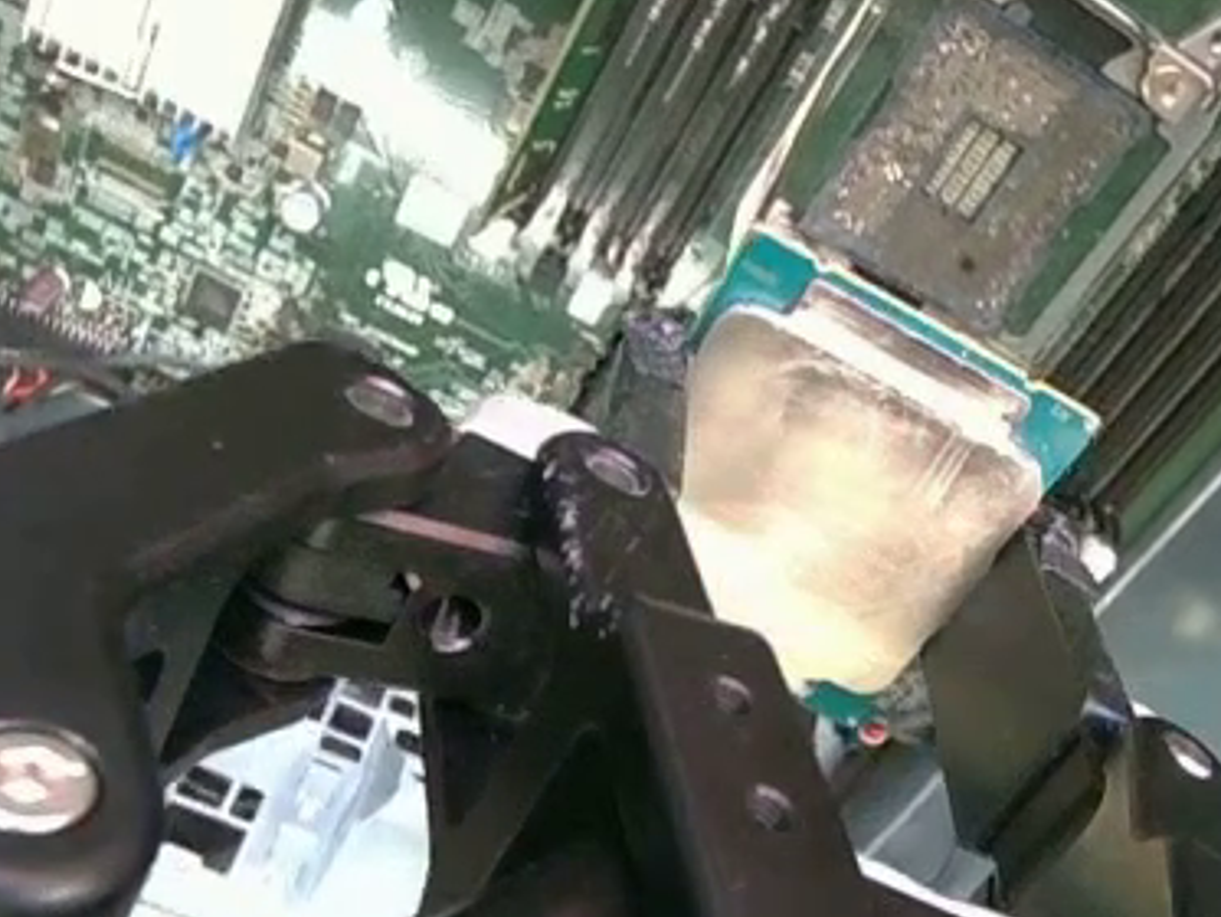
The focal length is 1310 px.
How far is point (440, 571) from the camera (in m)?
0.10
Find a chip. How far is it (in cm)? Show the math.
Location: (990, 139)
Edge pixels: (880, 110), (1062, 227)
Apparent span = √((1062 - 880)² + (227 - 110)²) = 216 px
Physical span ≈ 4.7 cm
Distance = focal length × physical span / apparent span = 1310 × 4.7 / 216 = 28.5 cm
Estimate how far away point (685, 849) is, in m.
0.07
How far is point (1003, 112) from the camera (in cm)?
26.5
